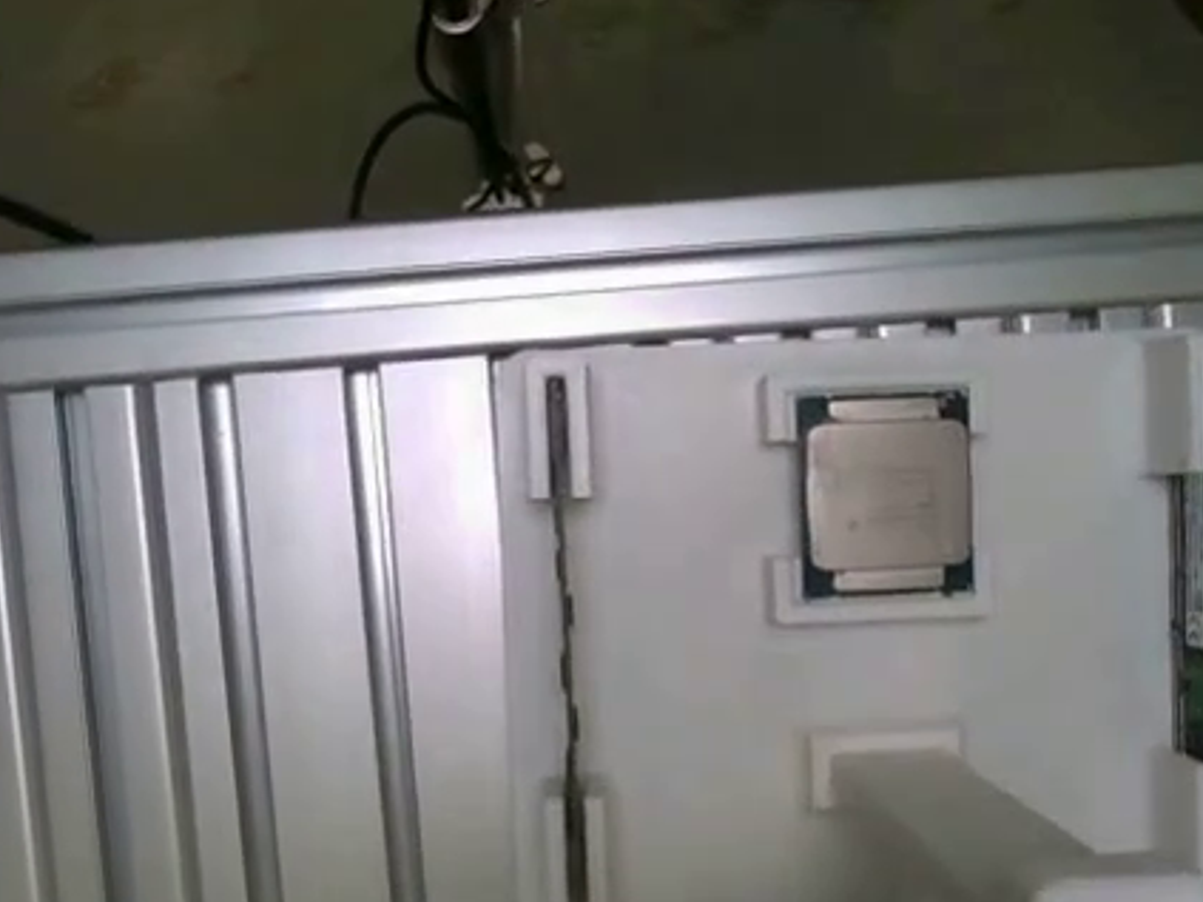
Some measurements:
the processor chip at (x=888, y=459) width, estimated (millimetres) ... 43
